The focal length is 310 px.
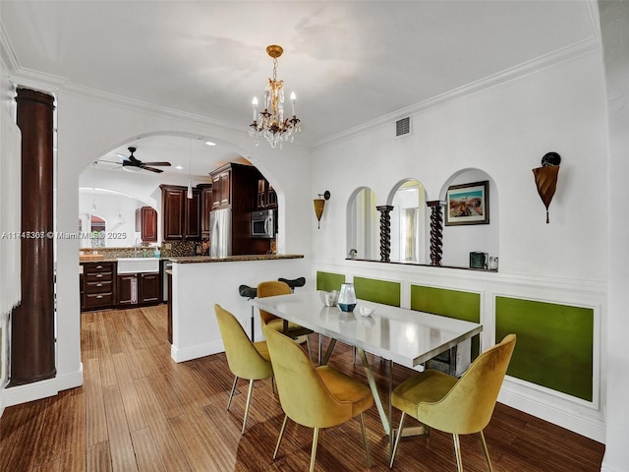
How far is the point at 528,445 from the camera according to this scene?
2.08 m

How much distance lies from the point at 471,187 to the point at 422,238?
116 cm

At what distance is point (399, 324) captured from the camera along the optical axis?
224 centimetres

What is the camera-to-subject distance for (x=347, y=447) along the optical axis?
2051 millimetres

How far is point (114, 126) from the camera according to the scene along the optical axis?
3.11 metres

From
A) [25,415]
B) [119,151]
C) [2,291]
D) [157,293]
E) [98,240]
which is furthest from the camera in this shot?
[98,240]

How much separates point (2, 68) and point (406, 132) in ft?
11.4

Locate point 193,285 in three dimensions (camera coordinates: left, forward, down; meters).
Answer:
(1.39, 3.54, 0.57)

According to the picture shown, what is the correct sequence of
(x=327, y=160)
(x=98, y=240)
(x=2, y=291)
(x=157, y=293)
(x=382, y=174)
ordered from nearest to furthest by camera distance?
(x=2, y=291), (x=382, y=174), (x=327, y=160), (x=157, y=293), (x=98, y=240)

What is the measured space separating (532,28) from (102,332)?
229 inches

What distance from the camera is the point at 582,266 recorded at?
2.26 meters

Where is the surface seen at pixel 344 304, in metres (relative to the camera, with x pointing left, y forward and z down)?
(-0.24, 2.49, 0.55)

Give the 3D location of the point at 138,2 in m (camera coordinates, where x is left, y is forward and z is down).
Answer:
(1.04, 1.82, -1.37)

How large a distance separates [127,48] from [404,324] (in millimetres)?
2866

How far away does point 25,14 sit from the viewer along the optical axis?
192cm

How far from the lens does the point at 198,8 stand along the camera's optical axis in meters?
1.85

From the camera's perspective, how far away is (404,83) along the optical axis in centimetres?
279

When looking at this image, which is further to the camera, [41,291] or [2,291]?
[41,291]

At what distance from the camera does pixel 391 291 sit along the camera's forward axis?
3.52 m

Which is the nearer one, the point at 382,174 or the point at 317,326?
the point at 317,326

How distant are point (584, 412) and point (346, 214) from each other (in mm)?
2907

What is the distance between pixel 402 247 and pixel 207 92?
402 centimetres

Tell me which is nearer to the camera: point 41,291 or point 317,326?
point 317,326
